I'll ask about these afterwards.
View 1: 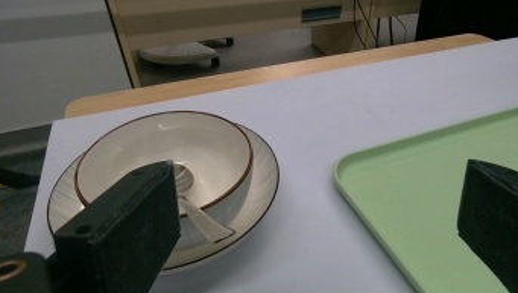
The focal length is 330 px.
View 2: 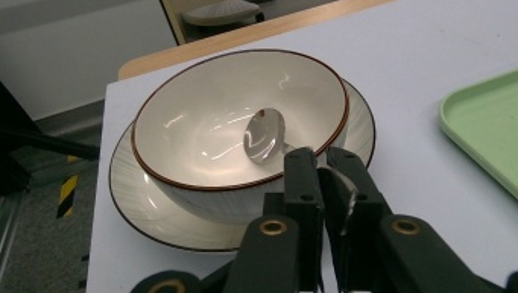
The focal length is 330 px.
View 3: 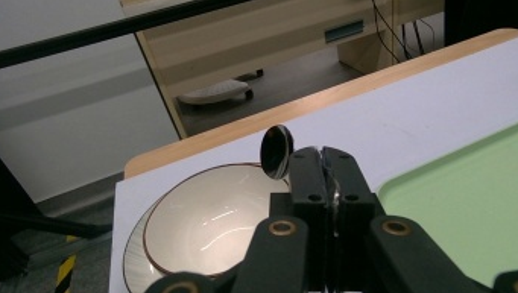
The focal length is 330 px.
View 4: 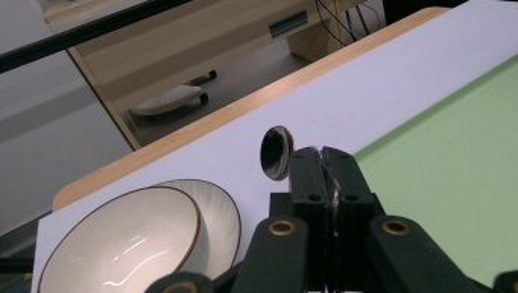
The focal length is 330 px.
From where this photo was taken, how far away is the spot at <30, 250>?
1356 mm

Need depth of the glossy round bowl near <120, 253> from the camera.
275 mm

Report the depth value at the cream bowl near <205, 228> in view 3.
287 mm

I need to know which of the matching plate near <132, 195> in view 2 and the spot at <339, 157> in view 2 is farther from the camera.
the matching plate near <132, 195> in view 2

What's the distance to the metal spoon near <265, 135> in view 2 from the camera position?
205 mm

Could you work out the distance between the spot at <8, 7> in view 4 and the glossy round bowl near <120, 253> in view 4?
1216 mm

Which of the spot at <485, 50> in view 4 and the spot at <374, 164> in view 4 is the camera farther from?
the spot at <485, 50> in view 4

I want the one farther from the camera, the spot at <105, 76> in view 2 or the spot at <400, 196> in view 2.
the spot at <105, 76> in view 2

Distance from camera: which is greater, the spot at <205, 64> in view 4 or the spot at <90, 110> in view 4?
the spot at <205, 64> in view 4

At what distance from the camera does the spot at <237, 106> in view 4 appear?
556 mm

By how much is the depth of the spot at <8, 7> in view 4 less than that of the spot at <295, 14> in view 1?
377 mm

